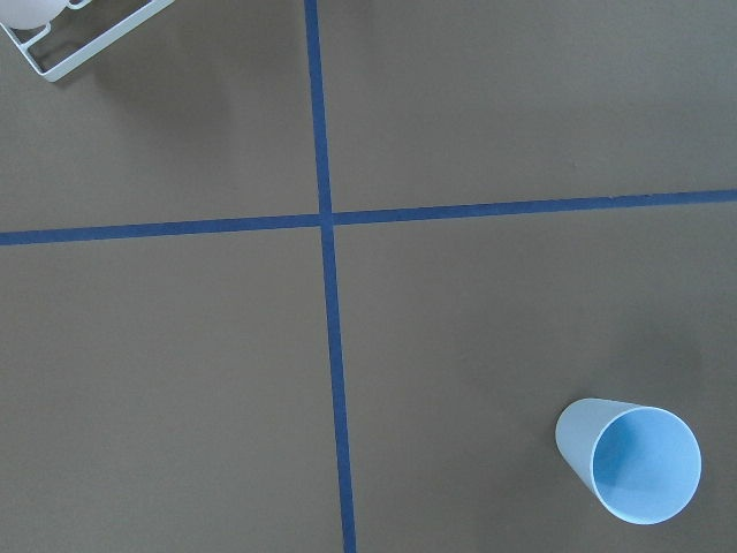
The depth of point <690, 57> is 0.447 m.
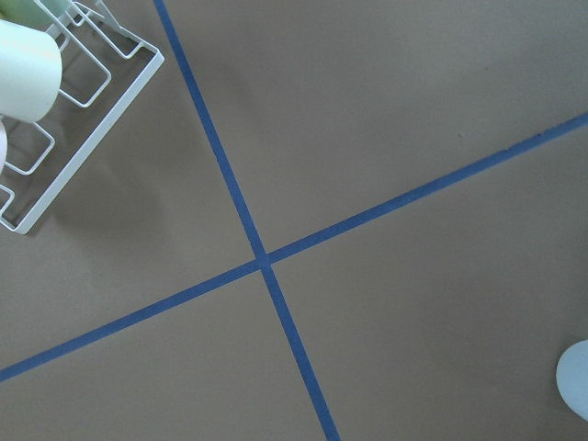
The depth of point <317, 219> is 0.378 m.
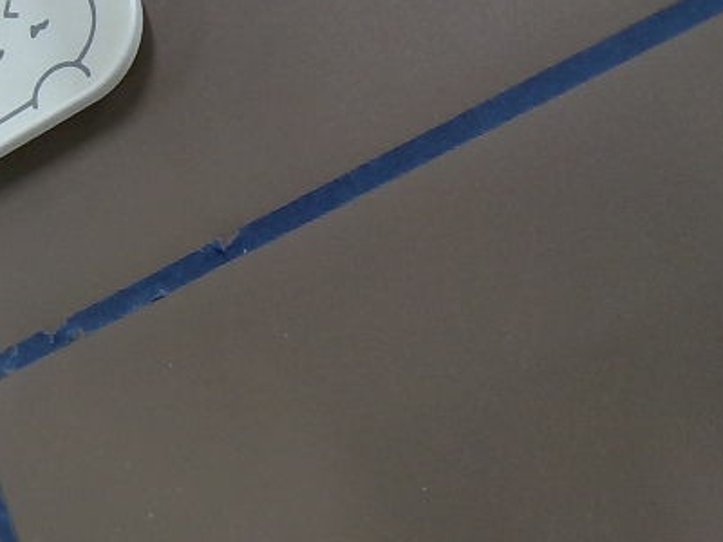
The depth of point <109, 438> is 0.316 m.
